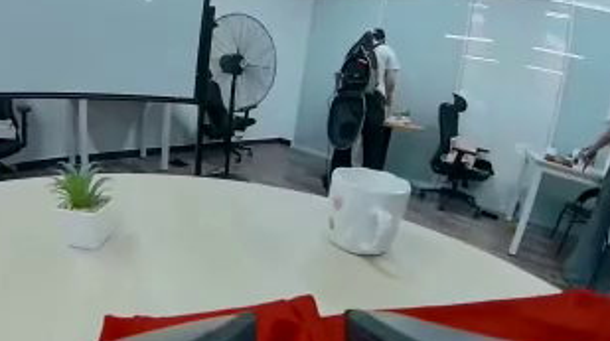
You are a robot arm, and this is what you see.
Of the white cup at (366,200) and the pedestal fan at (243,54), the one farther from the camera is the pedestal fan.
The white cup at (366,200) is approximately 8 centimetres in width.
